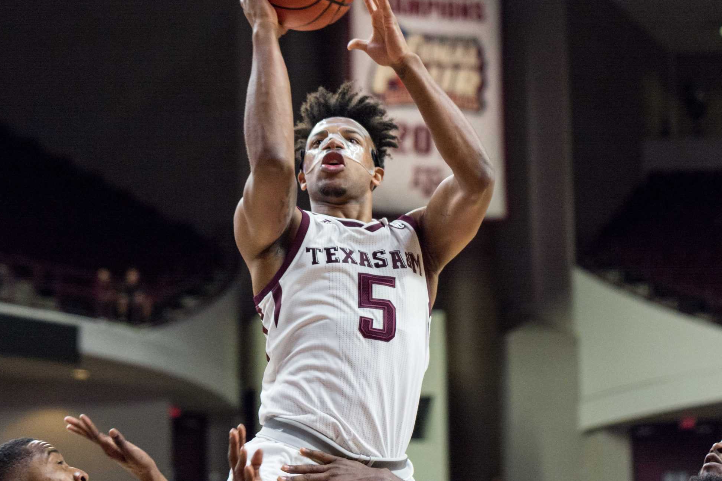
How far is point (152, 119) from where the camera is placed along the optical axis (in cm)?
2042

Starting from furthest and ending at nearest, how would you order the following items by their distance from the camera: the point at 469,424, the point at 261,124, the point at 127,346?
the point at 469,424 > the point at 127,346 > the point at 261,124

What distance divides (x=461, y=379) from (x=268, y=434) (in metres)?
15.5

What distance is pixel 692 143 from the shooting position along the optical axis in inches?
880

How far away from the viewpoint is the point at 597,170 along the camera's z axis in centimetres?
2112

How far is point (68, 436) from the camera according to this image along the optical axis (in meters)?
18.3

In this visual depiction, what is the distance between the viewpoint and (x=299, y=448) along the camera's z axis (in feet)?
10.7

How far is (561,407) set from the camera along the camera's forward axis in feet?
62.8

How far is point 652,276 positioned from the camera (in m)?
18.8

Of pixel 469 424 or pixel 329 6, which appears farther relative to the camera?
pixel 469 424

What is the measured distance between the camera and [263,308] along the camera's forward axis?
3.49 metres

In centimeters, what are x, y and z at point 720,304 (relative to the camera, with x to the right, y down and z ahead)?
(534, 95, 1766)

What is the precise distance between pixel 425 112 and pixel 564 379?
16169 millimetres

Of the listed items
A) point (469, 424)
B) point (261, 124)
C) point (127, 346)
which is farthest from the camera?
point (469, 424)

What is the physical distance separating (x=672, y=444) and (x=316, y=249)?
58.6 ft

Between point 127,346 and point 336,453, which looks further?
point 127,346

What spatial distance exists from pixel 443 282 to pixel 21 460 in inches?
602

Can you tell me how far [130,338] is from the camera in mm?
15781

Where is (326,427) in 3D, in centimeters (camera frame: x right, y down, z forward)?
(-9, 52, 328)

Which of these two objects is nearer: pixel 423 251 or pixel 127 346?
pixel 423 251

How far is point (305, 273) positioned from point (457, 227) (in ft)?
1.64

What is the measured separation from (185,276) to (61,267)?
6.33 ft

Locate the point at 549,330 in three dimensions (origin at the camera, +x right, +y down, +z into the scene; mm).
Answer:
(3017, 1446, 19063)
